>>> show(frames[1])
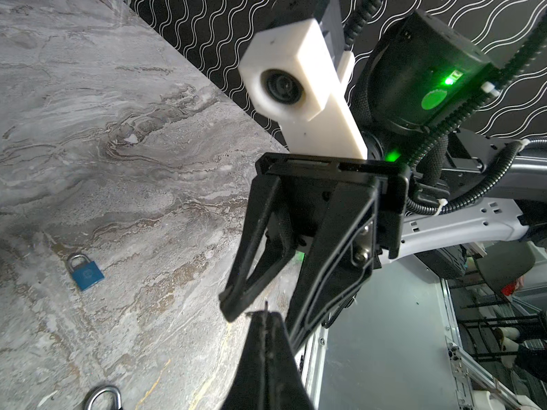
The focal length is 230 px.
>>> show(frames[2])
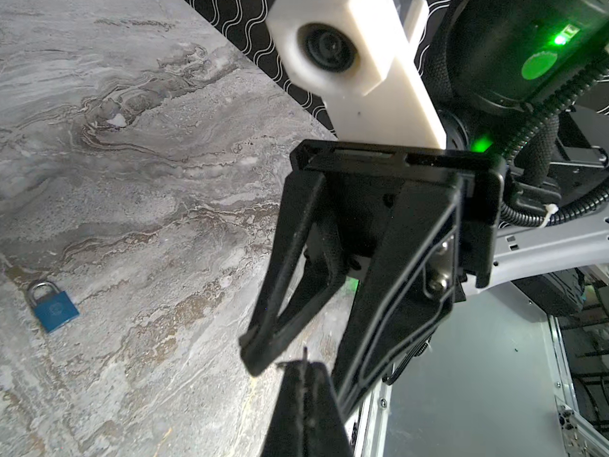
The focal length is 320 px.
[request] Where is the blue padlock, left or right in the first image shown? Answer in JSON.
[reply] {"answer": "left"}
